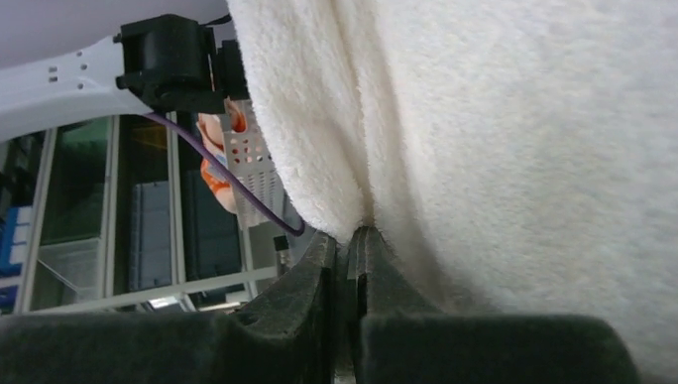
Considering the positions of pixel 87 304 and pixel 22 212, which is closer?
pixel 87 304

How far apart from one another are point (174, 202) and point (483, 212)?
8.530 feet

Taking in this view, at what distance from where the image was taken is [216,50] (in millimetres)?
449

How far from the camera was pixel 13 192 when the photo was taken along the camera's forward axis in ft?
8.96

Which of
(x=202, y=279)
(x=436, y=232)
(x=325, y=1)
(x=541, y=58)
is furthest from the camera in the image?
(x=202, y=279)

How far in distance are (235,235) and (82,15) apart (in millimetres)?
1813

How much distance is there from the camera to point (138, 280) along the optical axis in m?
2.41

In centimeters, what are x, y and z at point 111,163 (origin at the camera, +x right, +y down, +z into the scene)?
(-136.2, -17.5, 266.9)

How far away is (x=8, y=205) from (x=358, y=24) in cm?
323.5

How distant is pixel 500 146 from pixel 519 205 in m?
0.01

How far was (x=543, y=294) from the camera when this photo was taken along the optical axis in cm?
8.2

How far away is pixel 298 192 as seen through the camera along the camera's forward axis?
14.0 centimetres

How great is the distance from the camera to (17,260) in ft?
8.41

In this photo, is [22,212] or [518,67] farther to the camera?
[22,212]

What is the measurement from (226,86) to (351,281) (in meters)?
0.39

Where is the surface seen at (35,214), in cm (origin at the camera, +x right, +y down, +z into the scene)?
(-173.2, 12.8, 257.0)

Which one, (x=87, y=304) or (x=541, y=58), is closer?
(x=541, y=58)

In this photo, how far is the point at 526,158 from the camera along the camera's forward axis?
3.13 inches

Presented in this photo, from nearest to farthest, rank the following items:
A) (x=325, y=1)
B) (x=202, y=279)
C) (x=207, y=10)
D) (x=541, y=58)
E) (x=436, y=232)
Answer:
(x=541, y=58), (x=436, y=232), (x=325, y=1), (x=207, y=10), (x=202, y=279)

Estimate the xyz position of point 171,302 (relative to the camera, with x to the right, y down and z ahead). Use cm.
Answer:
(-89.9, 59.4, 240.5)

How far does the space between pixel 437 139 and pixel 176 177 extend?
2.67 meters

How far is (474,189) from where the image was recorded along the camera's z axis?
9.7 cm

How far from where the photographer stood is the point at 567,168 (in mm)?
71
